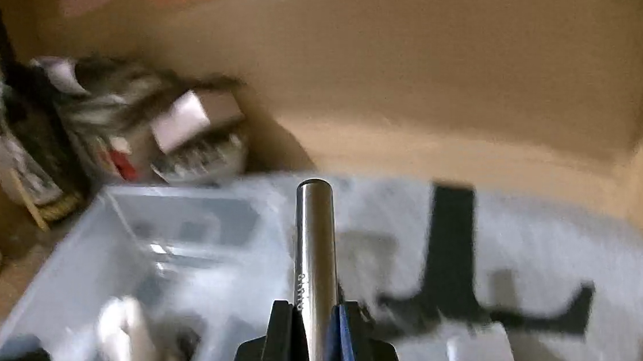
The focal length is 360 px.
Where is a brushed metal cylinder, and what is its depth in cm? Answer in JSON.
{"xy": [315, 247], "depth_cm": 12.5}
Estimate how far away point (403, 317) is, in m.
0.235
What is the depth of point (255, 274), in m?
0.278
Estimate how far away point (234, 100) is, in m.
0.377
